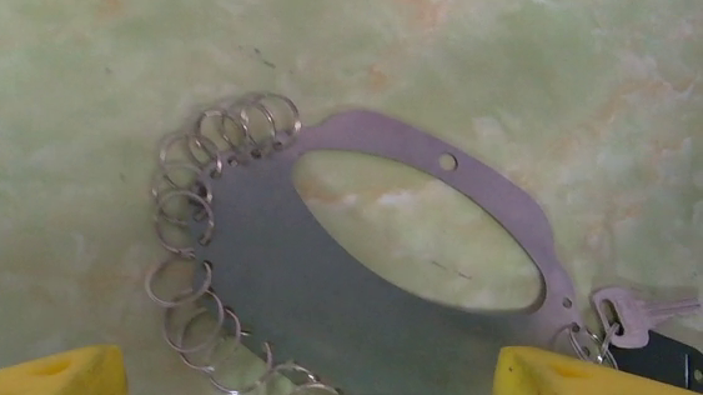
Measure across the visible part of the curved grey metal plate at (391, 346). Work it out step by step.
True size ≈ 14.1 cm
Edge pixels: (221, 177), (533, 344)
Apparent size = sqrt((533 - 221)^2 + (344 - 177)^2) = 354 px
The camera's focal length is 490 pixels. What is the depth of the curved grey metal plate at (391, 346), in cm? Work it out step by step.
Distance = focal length * true size / apparent size = 490 * 14.1 / 354 = 19.5 cm
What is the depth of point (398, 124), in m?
0.218
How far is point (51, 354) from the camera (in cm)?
16.6
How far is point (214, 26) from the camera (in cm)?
21.9
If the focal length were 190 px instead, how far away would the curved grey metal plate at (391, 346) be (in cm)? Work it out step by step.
Distance = focal length * true size / apparent size = 190 * 14.1 / 354 = 7.6 cm
